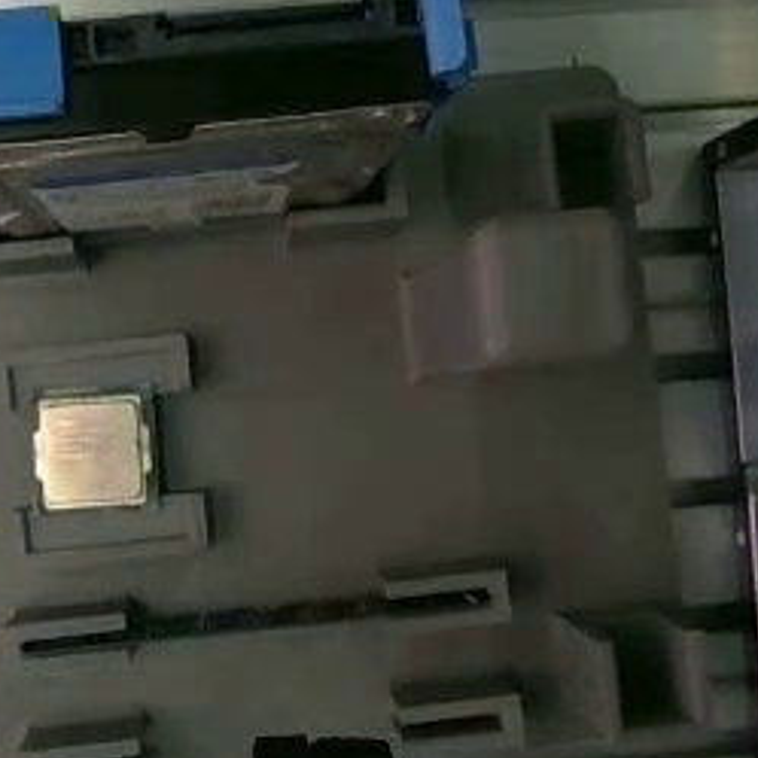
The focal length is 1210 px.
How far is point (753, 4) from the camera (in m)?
0.386
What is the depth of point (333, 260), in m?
0.370
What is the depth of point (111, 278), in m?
0.368
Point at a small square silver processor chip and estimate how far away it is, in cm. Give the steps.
Position in the image: (92, 436)
Edges: (35, 452), (150, 452)
Size in pixels = 150 - 35 = 115 px
Physical size ≈ 3.4 cm
Distance = focal length * physical size / size in pixels = 1210 * 3.4 / 115 = 35.8 cm
